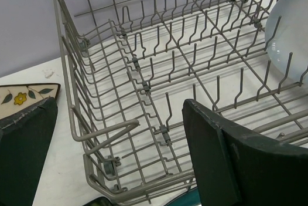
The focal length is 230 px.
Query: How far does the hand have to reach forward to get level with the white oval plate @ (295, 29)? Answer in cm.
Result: 26.7
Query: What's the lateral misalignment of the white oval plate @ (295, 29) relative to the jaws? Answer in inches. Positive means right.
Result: 12.8
